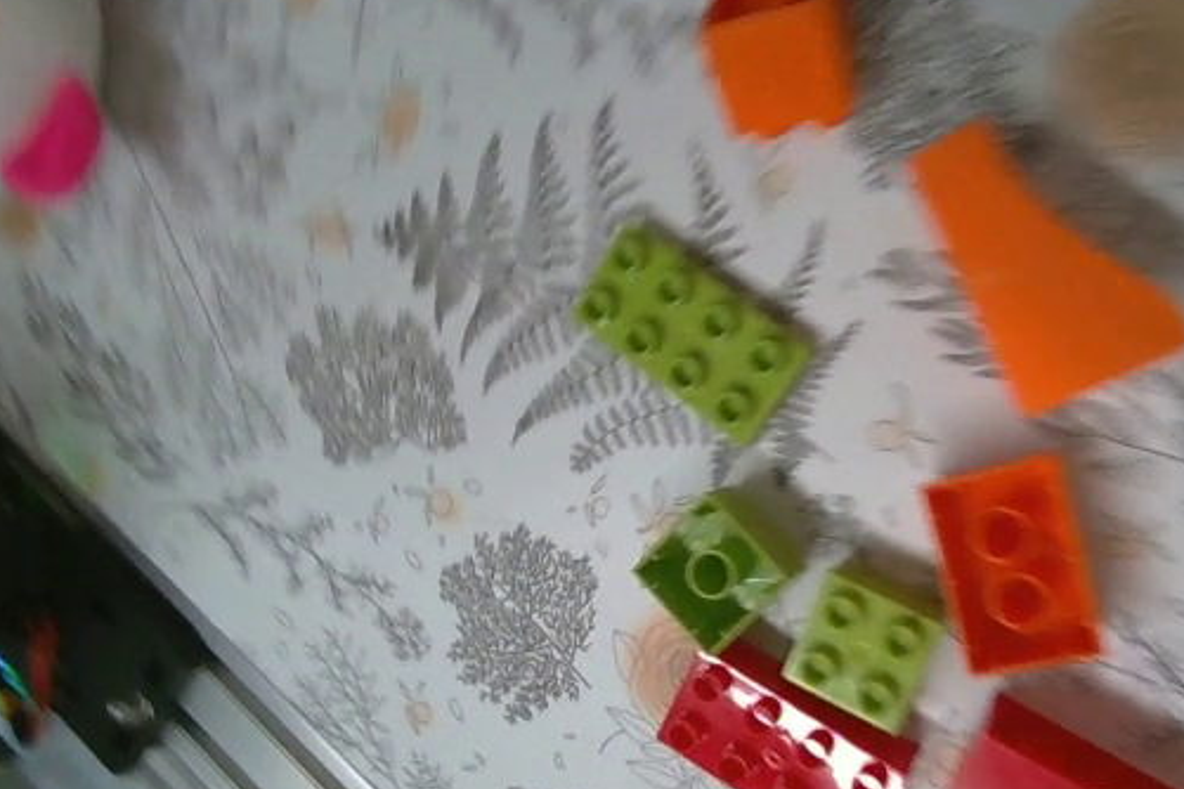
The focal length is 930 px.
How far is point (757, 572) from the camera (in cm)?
24.1
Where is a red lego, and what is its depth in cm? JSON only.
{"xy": [804, 759], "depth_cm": 23.8}
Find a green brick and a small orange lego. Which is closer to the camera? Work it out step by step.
Green brick: at (672, 317), depth: about 24.9 cm
Small orange lego: at (778, 43), depth: about 21.4 cm
Comparison: 21.4 < 24.9
Closer to the camera: small orange lego
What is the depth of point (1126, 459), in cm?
22.2
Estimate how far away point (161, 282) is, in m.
0.331
